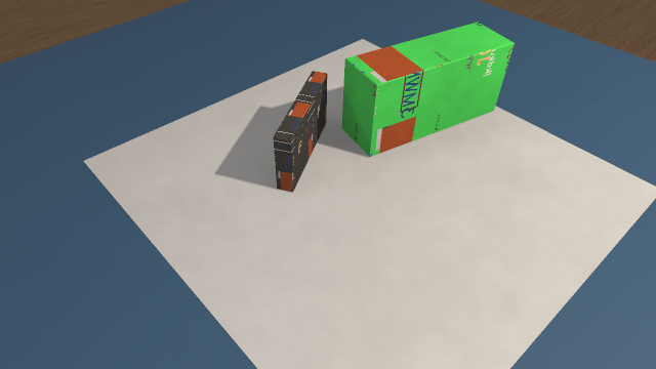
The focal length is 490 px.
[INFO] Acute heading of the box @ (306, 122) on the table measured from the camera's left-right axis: 74 degrees
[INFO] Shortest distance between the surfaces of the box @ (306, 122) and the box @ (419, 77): 2 centimeters
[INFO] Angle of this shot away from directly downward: 46 degrees
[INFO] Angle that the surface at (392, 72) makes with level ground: 0 degrees
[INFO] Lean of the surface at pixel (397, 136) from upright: 0 degrees
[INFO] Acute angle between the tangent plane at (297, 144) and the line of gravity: 0 degrees
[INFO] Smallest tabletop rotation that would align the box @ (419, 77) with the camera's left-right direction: 30 degrees
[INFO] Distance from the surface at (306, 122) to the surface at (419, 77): 11 centimeters
